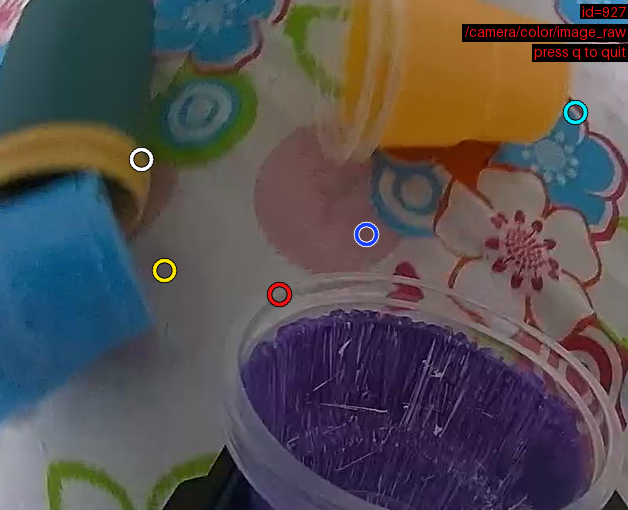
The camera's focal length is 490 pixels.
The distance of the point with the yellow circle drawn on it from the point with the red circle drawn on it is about 1.7 inches.
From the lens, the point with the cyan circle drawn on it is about 8.0 inches away.
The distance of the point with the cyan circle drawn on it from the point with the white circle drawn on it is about 7.4 inches.
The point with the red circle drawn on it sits 6.6 inches from the camera.
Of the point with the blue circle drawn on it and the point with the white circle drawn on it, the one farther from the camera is the point with the blue circle drawn on it.
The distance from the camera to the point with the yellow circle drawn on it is 6.8 inches.
